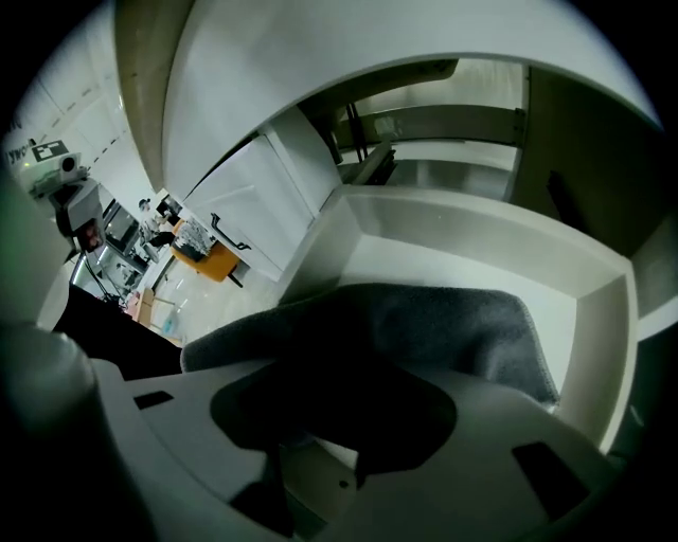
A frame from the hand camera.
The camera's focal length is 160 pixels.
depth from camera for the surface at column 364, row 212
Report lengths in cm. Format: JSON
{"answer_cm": 14.3}
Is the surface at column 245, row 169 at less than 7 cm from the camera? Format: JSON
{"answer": false}
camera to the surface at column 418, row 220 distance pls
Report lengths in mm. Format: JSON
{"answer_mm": 117}
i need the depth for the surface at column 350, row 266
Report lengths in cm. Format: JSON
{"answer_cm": 16.5}
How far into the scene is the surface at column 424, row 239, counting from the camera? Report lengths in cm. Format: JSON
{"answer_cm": 13.0}
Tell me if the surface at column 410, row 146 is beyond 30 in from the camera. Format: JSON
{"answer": false}
